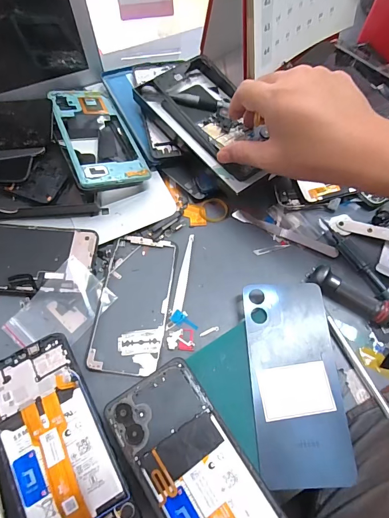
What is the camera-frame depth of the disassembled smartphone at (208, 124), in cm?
38.6
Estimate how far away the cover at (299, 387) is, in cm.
28.8
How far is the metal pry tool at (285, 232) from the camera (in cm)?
36.6
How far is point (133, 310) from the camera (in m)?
0.328
